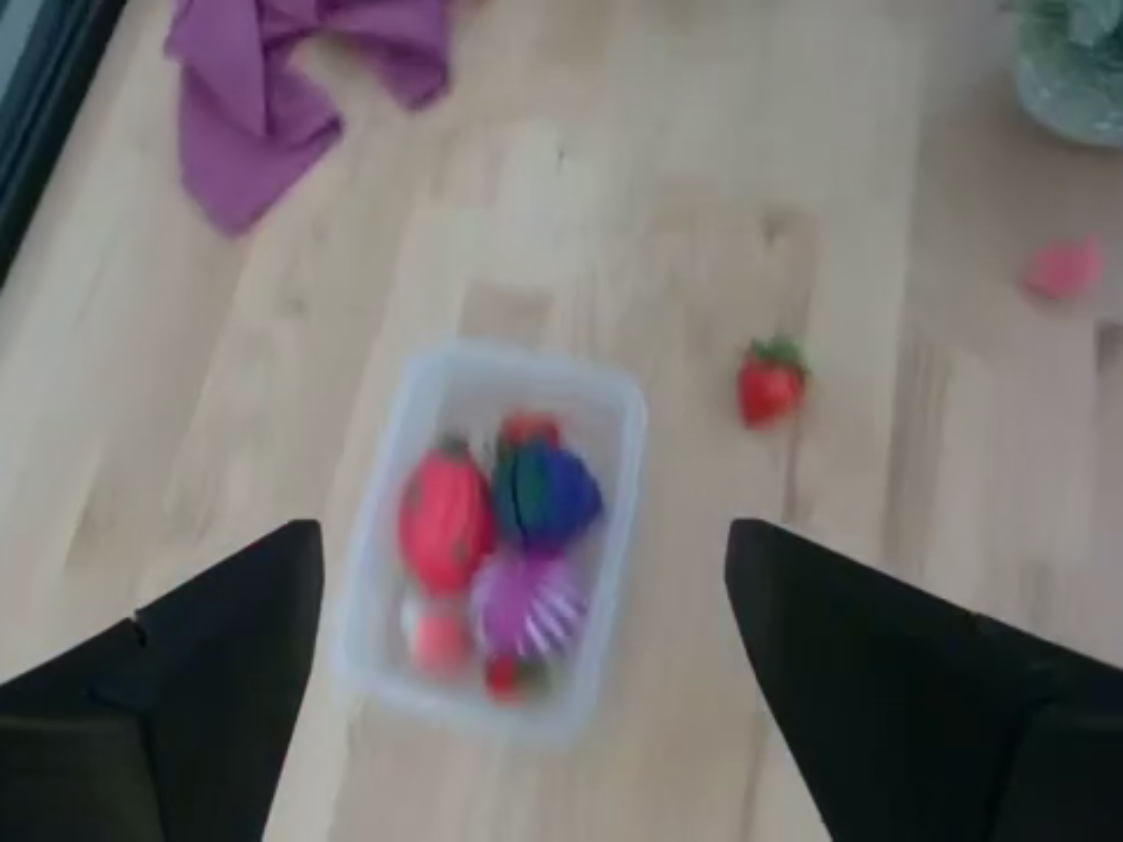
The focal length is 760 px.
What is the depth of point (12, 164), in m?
0.487
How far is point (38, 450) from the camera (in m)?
0.441
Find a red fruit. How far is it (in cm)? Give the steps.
Location: (443, 504)
Edges: (445, 440), (445, 592)
Span in pixels = 592 − 440 = 152 px
Physical span ≈ 7.3 cm
Depth = focal length × physical span / span in pixels = 760 × 7.3 / 152 = 36.5 cm
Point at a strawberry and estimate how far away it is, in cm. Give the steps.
Location: (770, 375)
Edges: (759, 343), (781, 415)
Span in pixels = √((781 − 759)² + (415 − 343)²) = 75 px
Physical span ≈ 3.7 cm
Depth = focal length × physical span / span in pixels = 760 × 3.7 / 75 = 37.5 cm
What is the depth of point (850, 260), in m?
0.410
